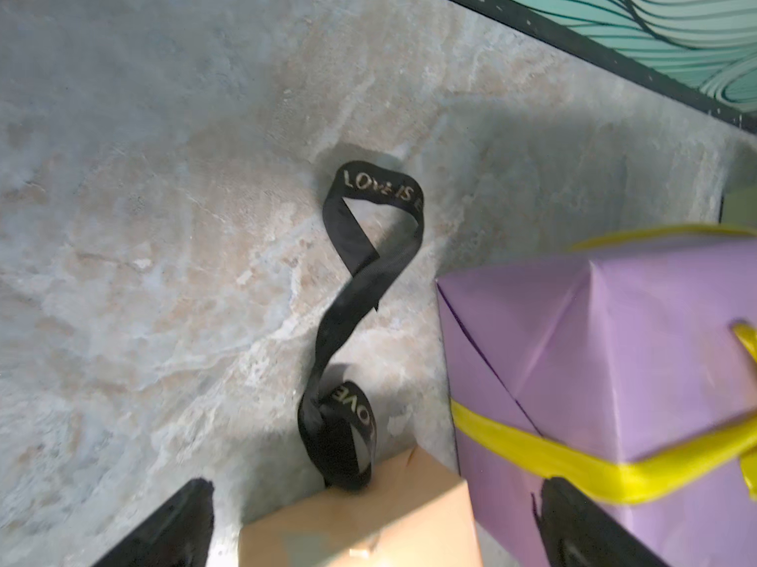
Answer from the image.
Suppose the image is cut in two down the middle and only the left piece is saved. Is the part of the purple box near (595,352) in the saved piece?
Answer:
no
Is the part of the purple box near (595,352) lost if only the right half of the frame is kept?
Answer:
no
